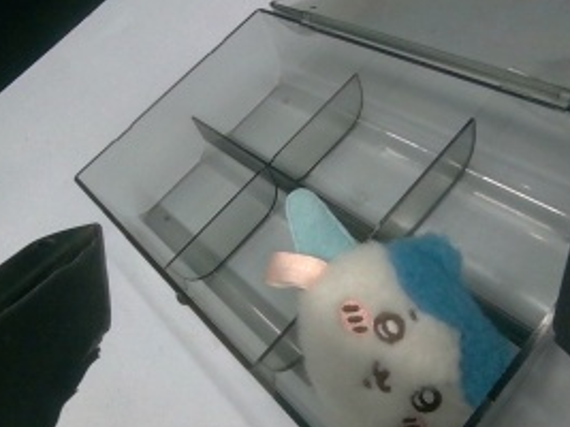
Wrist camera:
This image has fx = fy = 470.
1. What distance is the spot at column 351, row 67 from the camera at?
21.7 centimetres.
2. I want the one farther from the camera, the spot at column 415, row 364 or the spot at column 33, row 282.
The spot at column 415, row 364.
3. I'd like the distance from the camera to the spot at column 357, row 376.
12.5 centimetres.
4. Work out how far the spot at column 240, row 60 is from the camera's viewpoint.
23.5 centimetres.
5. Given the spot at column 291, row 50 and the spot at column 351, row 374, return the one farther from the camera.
The spot at column 291, row 50.
